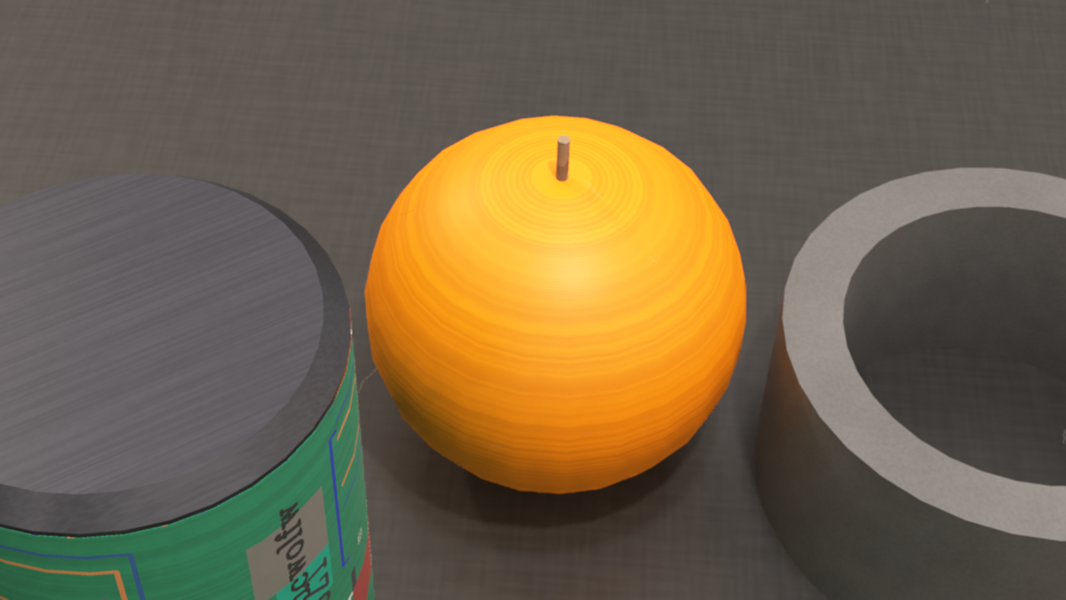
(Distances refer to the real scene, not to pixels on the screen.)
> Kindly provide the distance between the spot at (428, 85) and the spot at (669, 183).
about 14.2cm
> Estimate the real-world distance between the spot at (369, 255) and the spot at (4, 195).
about 9.7cm
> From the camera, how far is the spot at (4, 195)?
about 43.4cm
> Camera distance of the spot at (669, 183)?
about 34.2cm
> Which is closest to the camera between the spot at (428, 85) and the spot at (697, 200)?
the spot at (697, 200)
